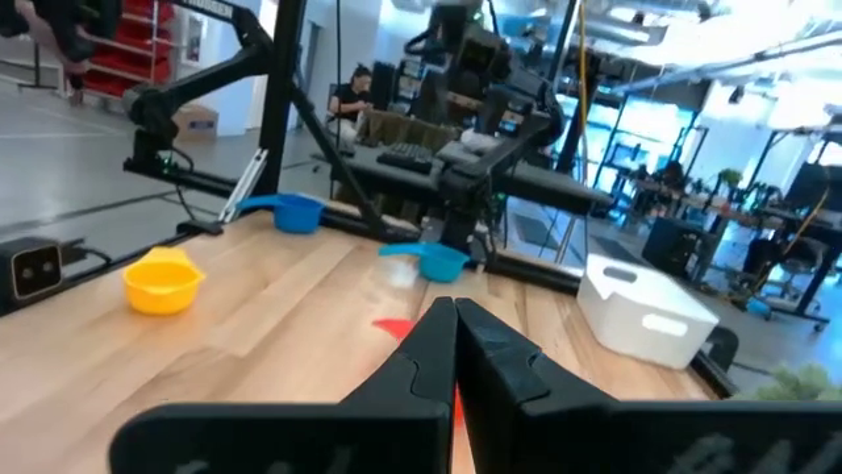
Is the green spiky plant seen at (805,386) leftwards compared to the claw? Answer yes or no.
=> No.
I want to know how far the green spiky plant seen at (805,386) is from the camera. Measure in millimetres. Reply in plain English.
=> The camera is 312 mm from the green spiky plant seen at (805,386).
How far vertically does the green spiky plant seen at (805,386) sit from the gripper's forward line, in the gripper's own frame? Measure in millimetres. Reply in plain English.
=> Moving 156 mm down aligns it.
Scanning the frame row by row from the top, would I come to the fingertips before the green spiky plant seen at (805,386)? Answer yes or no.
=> Yes.
